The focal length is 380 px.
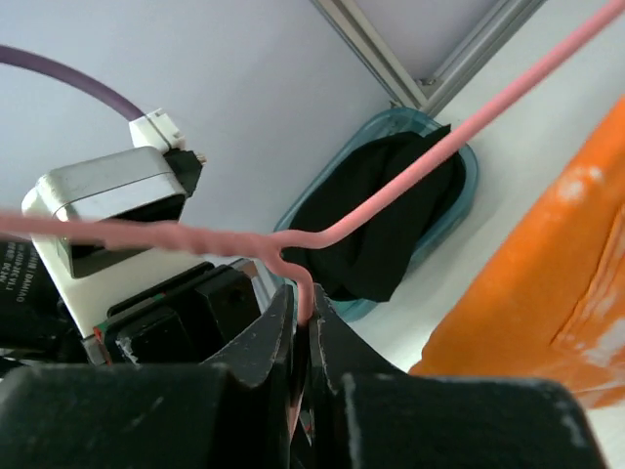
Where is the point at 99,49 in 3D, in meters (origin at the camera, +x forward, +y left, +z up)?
(0.457, 0.258, 0.228)

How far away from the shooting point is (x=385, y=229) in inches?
19.35

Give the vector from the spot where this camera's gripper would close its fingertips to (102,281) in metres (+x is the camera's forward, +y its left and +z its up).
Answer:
(0.004, 0.081, 0.002)

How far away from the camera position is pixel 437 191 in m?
0.506

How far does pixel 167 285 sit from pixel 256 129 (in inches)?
19.14

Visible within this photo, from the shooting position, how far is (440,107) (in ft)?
2.197

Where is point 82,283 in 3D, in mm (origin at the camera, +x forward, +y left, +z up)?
(149, 90, -18)

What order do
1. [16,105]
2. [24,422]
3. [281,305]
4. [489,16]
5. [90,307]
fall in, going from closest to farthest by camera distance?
[24,422]
[281,305]
[90,307]
[16,105]
[489,16]

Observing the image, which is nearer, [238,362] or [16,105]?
[238,362]

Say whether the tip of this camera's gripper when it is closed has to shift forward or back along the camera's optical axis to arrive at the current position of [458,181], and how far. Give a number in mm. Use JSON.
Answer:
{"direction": "forward", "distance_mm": 364}

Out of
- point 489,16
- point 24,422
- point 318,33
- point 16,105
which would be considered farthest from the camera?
point 489,16

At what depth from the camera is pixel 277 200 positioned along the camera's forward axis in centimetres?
73.0

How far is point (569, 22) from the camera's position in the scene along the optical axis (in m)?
0.574

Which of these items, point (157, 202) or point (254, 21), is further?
point (254, 21)

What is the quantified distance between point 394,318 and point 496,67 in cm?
44.4

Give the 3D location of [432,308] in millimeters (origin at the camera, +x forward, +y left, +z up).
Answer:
(563, -176, -104)

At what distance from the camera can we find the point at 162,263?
0.551 ft

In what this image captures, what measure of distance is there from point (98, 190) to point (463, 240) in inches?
20.92

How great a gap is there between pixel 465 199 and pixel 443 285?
0.442 feet

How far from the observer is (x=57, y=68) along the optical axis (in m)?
0.159

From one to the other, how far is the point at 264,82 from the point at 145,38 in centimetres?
16.7

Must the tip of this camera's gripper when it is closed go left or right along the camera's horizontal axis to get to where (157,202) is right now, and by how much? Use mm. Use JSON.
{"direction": "left", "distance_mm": 50}

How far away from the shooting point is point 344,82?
61.7cm

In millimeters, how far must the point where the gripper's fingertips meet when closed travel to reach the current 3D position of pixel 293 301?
29

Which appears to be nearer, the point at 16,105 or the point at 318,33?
the point at 16,105

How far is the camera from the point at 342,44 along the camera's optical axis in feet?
1.881

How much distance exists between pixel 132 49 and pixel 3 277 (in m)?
0.396
